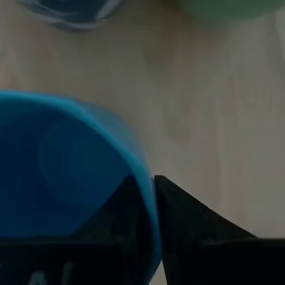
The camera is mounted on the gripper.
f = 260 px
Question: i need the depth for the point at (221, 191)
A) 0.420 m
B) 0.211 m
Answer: B) 0.211 m

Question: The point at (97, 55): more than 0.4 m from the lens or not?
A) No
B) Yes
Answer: A) No

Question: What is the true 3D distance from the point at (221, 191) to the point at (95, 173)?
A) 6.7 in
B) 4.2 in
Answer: B) 4.2 in

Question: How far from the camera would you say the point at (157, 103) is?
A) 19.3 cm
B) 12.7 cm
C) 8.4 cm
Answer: A) 19.3 cm

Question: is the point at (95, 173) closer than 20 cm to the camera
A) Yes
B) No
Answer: A) Yes

